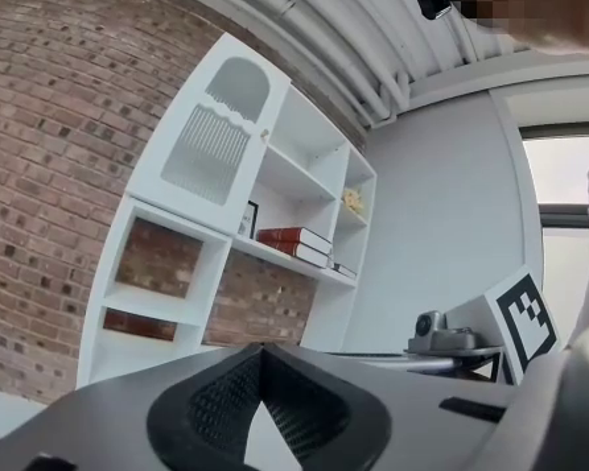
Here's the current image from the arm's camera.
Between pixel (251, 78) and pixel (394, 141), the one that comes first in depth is pixel (251, 78).
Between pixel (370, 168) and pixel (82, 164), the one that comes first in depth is pixel (82, 164).
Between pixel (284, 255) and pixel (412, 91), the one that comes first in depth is pixel (284, 255).
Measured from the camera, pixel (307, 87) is 1.237 m away.
